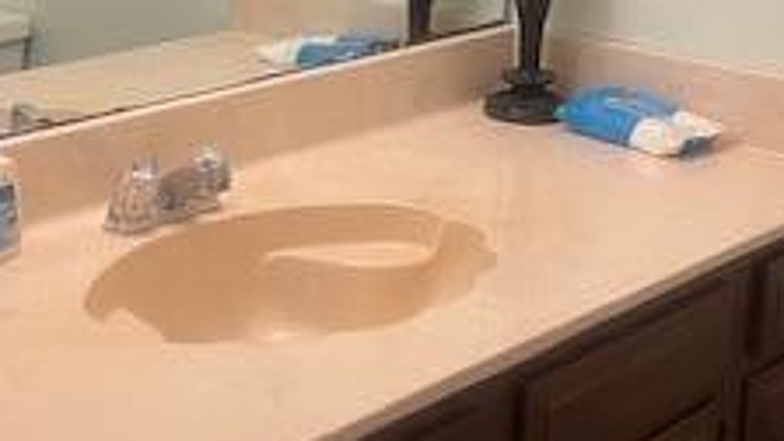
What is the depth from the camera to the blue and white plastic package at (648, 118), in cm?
221.3
